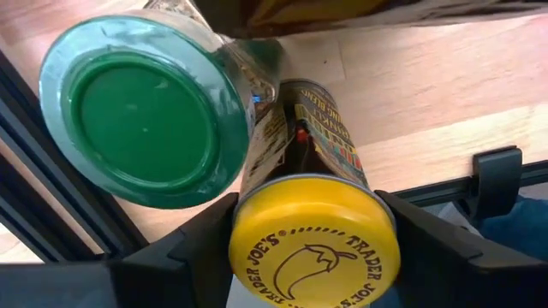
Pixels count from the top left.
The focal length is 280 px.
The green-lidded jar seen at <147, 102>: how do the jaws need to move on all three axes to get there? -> 3.7 cm to the left / 4.6 cm up / 3.8 cm back
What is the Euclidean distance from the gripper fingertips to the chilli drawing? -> Roughly 3.9 cm
